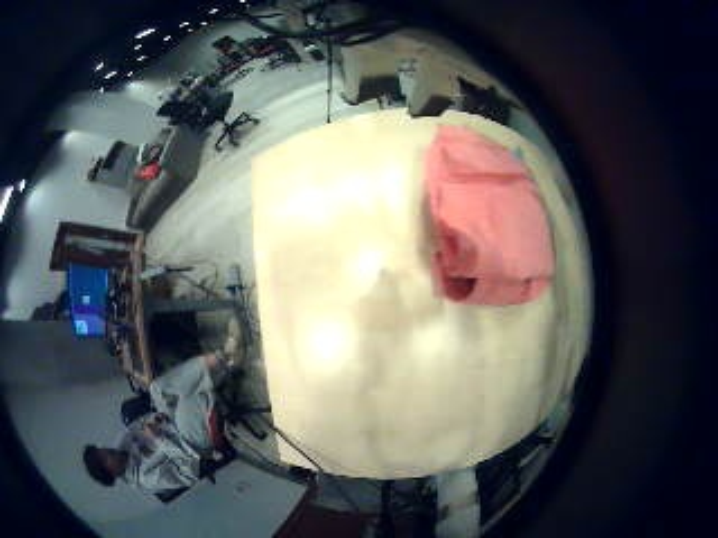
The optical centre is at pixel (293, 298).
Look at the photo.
Input: Range to point (283, 323), in inches? Tell me briefly.
Output: The distance from the camera to point (283, 323) is 11.8 inches.
Input: Am I right that point (243, 164) is closer to the camera than point (378, 196), or not?
Output: No
Input: i need the depth for point (281, 160)
[inches] Tell me briefly.
Output: Measured from the camera, point (281, 160) is 12.2 inches away.
Input: What depth would a depth sensor at the camera report for point (164, 252), in inches? Tell me briefly.
Output: Point (164, 252) sits 84.6 inches from the camera.
Input: How far away from the viewer does point (326, 395) sit, in inches? Use a full sentence.
Output: In this image, the depth of point (326, 395) is roughly 10.3 inches.
Input: what depth is point (434, 292) at
[inches] Tell me briefly.
Output: In camera coordinates, point (434, 292) has a depth of 7.5 inches.
Input: how far is point (283, 323) from point (281, 160) in real life
[inches] Use a full sentence.
Output: Point (283, 323) lies at a distance from point (281, 160) of about 14.1 inches.
Input: I want to know how far point (243, 164) is from point (378, 196). [inches] Use a full sentence.
Output: The direct distance between point (243, 164) and point (378, 196) works out to 72.1 inches.
